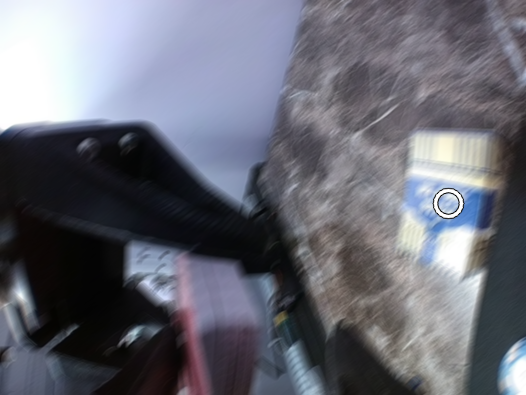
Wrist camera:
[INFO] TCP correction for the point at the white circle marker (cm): 12.2 to the right; 2.0 up
